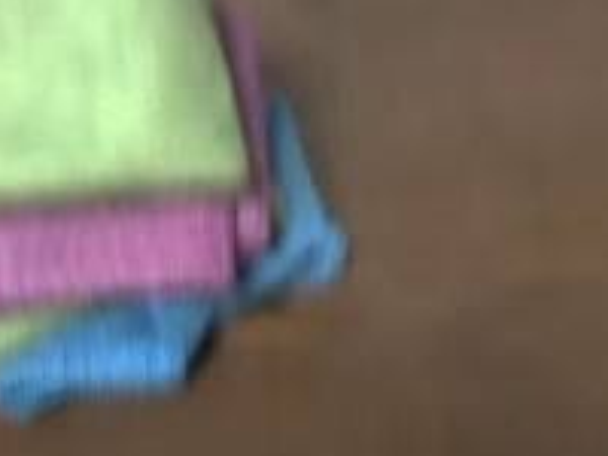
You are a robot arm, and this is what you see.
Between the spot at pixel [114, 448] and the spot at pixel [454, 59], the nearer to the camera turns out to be the spot at pixel [114, 448].
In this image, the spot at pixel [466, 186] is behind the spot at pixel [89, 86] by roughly 8.7 cm.
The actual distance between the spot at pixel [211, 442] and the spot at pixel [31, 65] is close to 14.1 cm.
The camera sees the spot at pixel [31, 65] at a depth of 35.1 cm.
